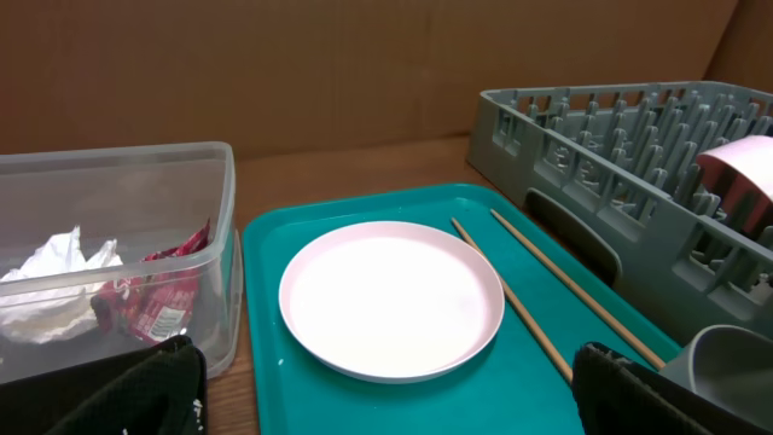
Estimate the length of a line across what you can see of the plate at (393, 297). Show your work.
Physical size ≈ 18.4 cm
Edge pixels: (279, 302), (504, 302)
Size in pixels = 504 − 279 = 225 px
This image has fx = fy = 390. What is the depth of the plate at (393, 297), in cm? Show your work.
Depth = focal length × physical size / size in pixels = 390 × 18.4 / 225 = 31.9 cm
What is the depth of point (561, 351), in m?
0.30
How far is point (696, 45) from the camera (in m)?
0.75
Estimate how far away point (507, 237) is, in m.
0.43
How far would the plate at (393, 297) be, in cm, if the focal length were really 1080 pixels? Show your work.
Depth = focal length × physical size / size in pixels = 1080 × 18.4 / 225 = 88.3 cm
